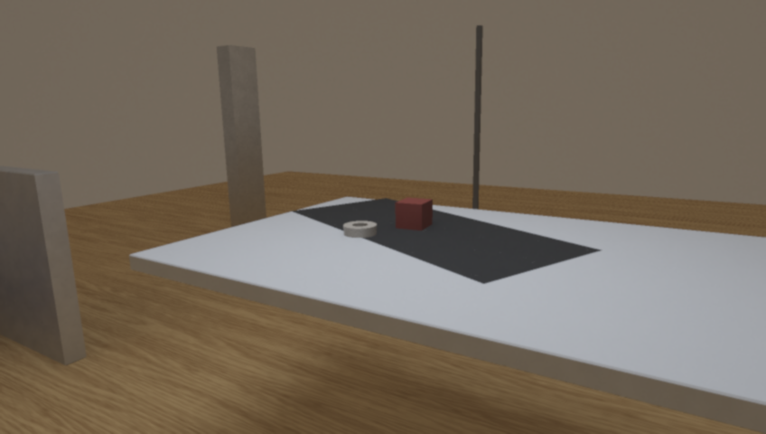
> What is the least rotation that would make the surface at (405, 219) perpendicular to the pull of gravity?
Around 90°.
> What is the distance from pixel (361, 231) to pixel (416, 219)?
Around 125 mm.
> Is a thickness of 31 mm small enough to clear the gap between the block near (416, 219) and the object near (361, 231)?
Yes.
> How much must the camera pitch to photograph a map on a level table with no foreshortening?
Around 78°.
